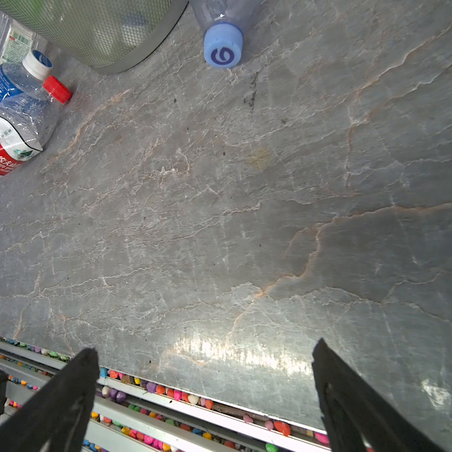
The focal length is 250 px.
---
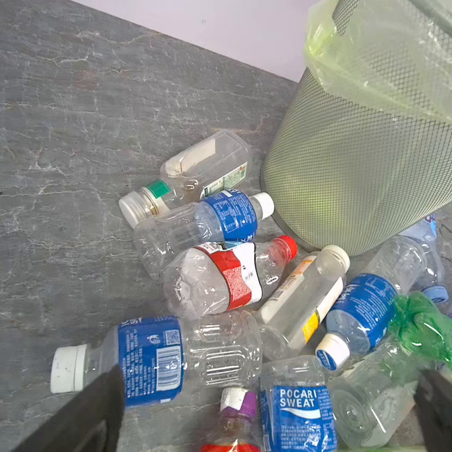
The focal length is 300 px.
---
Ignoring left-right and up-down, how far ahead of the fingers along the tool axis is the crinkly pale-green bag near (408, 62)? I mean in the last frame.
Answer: 7.0 in
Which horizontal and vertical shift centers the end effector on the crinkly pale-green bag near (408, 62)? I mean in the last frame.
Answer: right by 4.2 in; up by 3.3 in
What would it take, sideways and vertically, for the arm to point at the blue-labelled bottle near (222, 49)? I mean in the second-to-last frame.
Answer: right by 0.7 in; up by 4.3 in
